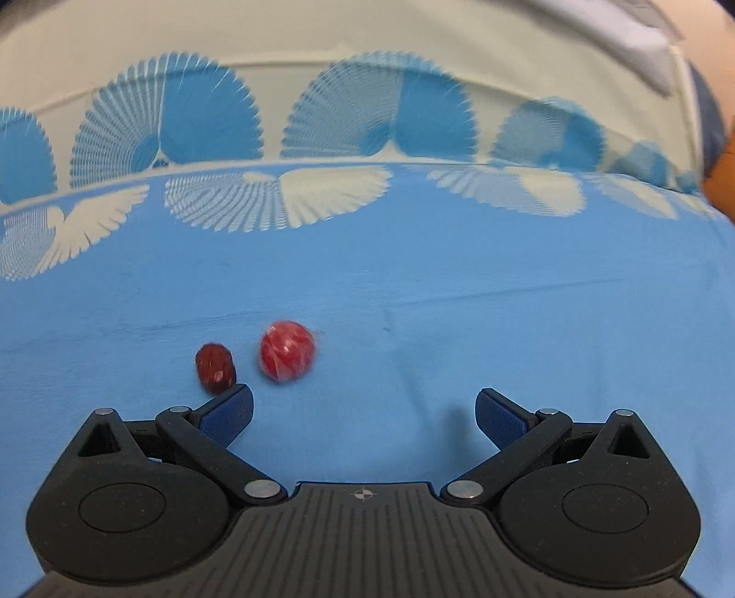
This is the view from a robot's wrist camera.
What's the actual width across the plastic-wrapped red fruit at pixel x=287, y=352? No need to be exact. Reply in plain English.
Approximately 3 centimeters.
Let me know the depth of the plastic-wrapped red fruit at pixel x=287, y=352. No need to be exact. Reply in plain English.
That's 16 centimeters.
